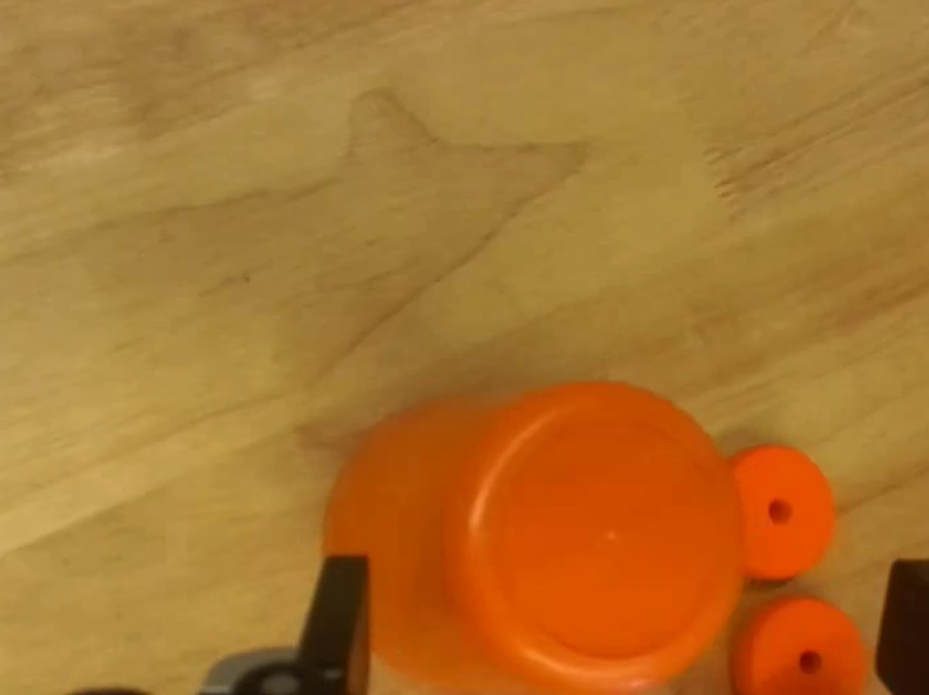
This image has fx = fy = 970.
Determine which object is narrower in real life: the orange cup or the orange disc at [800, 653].
a) the orange disc
b) the orange cup
a) the orange disc
Relative to the orange disc, is the orange cup closer to or farther from the camera?
a) closer
b) farther
a) closer
Someone wants to drag the orange disc to the orange cup. Do they drag it right or left in the picture?
a) left
b) right
a) left
With the orange disc as the fixed target, is the orange cup moved down or up in the image?
a) down
b) up
a) down
